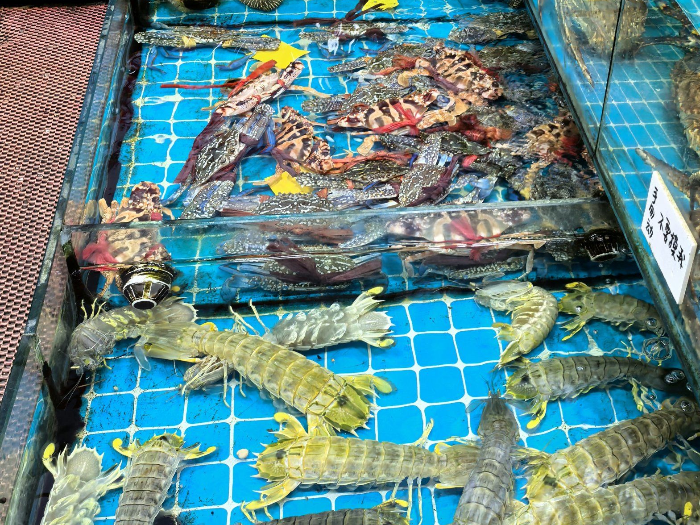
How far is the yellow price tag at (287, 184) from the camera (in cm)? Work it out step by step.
Opposite edges: (264, 180), (310, 189)
True size ~ 6.5 cm
Size in the image = sqrt((310 - 264)**2 + (189 - 180)**2) = 47 px
Focal length ~ 950 px
Distance = focal length * true size / size in the image = 950 * 6.5 / 47 = 131.4 cm
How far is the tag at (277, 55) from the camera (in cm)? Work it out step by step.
Opposite edges: (252, 56), (306, 51)
True size ~ 8.8 cm
Size in the image = sqrt((306 - 252)**2 + (56 - 51)**2) = 54 px
Distance = focal length * true size / size in the image = 950 * 8.8 / 54 = 154.8 cm
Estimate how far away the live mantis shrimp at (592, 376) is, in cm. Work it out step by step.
Opposite edges: (512, 397), (680, 368)
True size ~ 18.9 cm
Size in the image = sqrt((680 - 512)**2 + (397 - 368)**2) = 170 px
Distance = focal length * true size / size in the image = 950 * 18.9 / 170 = 105.6 cm
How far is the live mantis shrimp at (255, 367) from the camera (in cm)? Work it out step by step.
Opposite edges: (142, 334), (369, 414)
True size ~ 26.5 cm
Size in the image = sqrt((369 - 142)**2 + (414 - 334)**2) = 241 px
Distance = focal length * true size / size in the image = 950 * 26.5 / 241 = 104.5 cm
